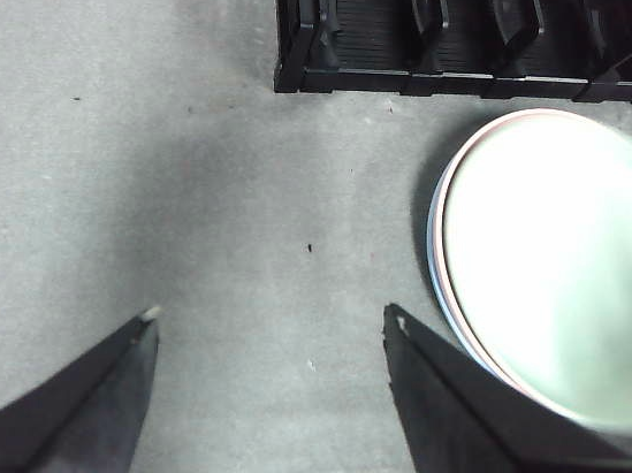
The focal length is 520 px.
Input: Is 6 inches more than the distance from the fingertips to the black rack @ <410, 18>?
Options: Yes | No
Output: No
